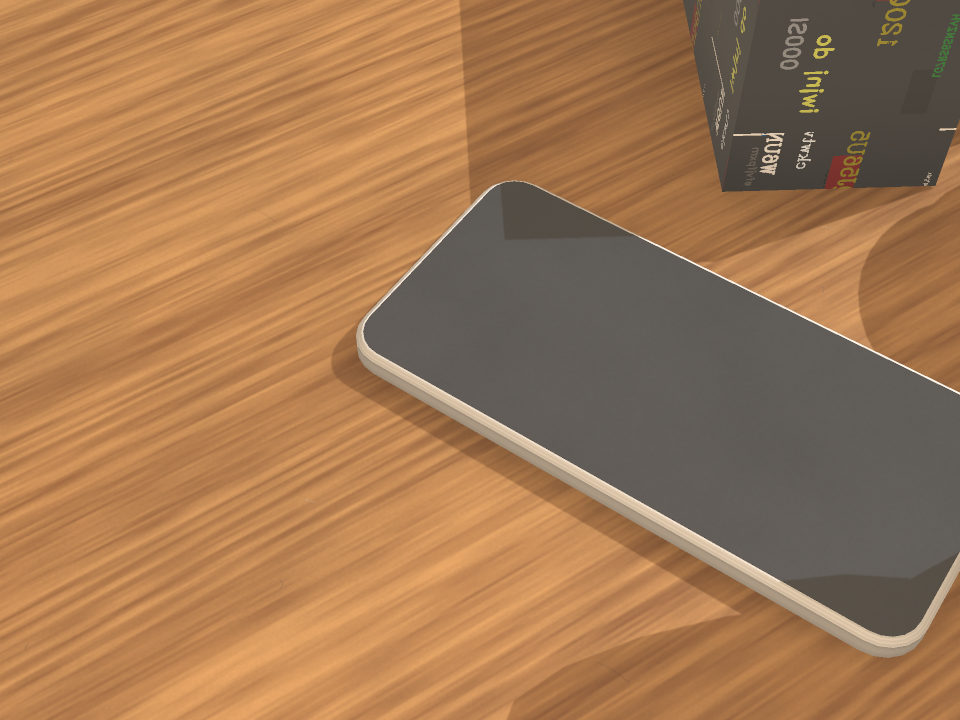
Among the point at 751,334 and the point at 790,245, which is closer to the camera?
the point at 751,334

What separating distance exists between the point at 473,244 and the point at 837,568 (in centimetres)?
13.1

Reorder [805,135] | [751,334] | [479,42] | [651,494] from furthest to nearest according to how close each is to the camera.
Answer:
1. [479,42]
2. [805,135]
3. [751,334]
4. [651,494]

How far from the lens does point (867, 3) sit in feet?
1.193

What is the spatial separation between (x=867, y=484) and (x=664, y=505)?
5.0cm

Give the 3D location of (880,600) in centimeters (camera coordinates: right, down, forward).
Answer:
(9.1, 5.5, 32.7)

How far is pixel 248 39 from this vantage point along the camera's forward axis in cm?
45.7

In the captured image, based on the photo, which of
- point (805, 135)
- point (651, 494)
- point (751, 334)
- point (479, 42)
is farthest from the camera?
point (479, 42)

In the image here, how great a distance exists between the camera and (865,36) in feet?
1.221

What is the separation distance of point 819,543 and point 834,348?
0.059 m

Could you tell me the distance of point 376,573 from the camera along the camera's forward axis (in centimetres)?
34.0

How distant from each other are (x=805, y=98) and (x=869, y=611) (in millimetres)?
143

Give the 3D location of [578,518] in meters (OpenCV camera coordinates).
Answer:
(0.024, 0.039, 0.349)

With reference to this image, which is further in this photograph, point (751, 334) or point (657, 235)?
point (657, 235)

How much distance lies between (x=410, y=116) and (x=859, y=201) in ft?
0.445

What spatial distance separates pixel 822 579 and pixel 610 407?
6.7 centimetres

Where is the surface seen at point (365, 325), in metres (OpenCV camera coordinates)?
(-0.030, -0.009, 0.375)

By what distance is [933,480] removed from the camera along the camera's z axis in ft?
1.137

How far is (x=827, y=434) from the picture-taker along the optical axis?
13.96 inches

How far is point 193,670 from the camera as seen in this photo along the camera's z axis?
0.324m

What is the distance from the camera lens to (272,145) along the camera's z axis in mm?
428

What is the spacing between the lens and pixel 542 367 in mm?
367

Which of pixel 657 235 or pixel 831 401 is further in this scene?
pixel 657 235
